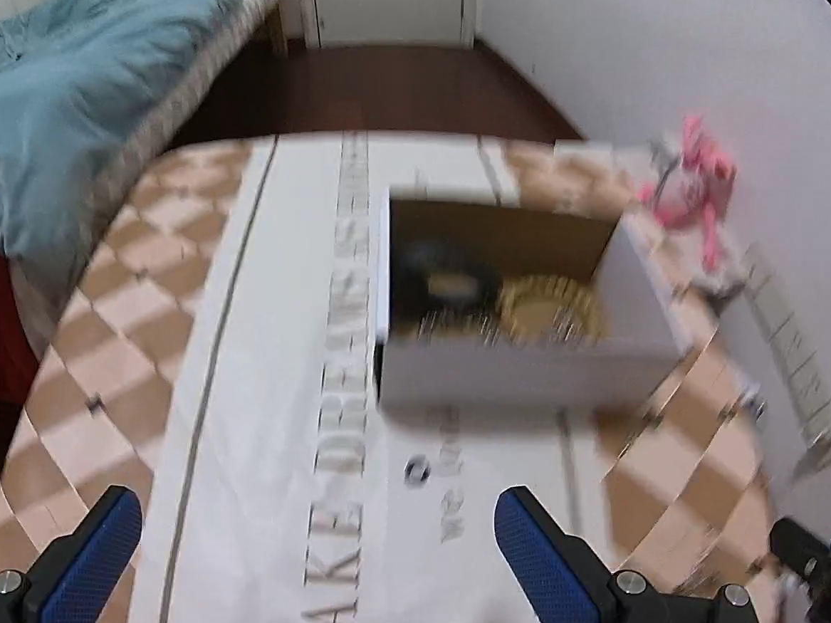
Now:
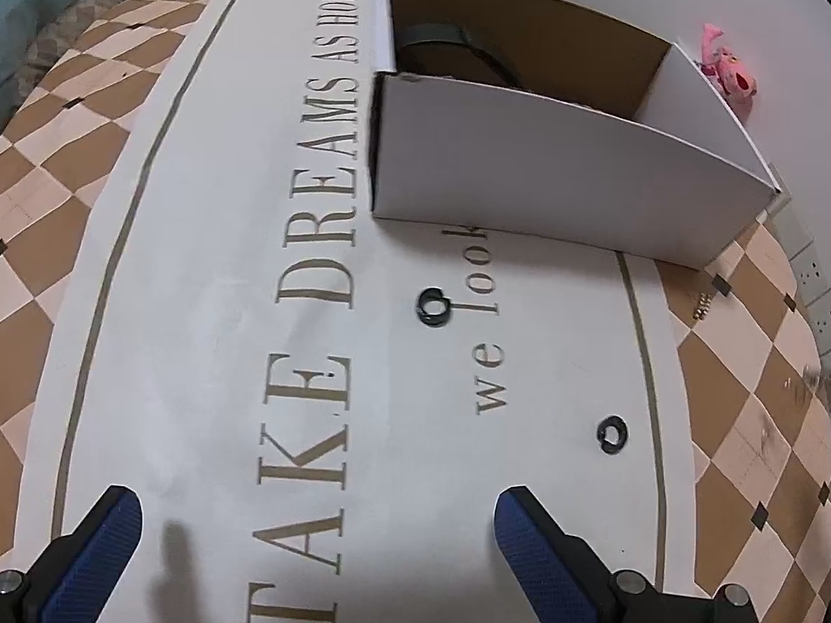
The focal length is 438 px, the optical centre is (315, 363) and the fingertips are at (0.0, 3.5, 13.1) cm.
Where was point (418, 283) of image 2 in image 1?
[407, 453]
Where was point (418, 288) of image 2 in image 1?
[407, 456]
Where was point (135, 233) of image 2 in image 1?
[211, 408]
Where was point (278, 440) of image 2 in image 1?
[317, 557]
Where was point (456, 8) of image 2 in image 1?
[442, 225]
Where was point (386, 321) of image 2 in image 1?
[385, 482]
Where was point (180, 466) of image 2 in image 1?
[253, 574]
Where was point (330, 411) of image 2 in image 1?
[350, 541]
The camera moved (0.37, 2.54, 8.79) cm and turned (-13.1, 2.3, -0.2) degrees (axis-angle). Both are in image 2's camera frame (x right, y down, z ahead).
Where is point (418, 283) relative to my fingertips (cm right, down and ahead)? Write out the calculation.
Match in image 1: (407, 453)
Lens distortion: too large to triangulate
Depth ≈ 16.0 cm
Right of the camera ≈ 3.9 cm
Down from the camera ≈ -3.0 cm
Offset = (right, down, depth) − fingertips = (3.9, -3.0, 16.0) − (0.0, 3.5, 13.1) = (3.9, -6.5, 2.9) cm
Between the fingers? no
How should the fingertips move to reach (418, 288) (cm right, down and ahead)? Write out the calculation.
Match in image 1: (407, 456)
Lens distortion: too large to triangulate
Depth ≈ 15.9 cm
Right of the camera = (x − centre x) × depth / focal length = (418 − 315) × 15.9 / 438 = 3.7 cm
Down from the camera = (y − centre y) × depth / focal length = (288 − 363) × 15.9 / 438 = -2.7 cm
Offset = (right, down, depth) − fingertips = (3.7, -2.7, 15.9) − (0.0, 3.5, 13.1) = (3.7, -6.2, 2.8) cm
Between the fingers? no
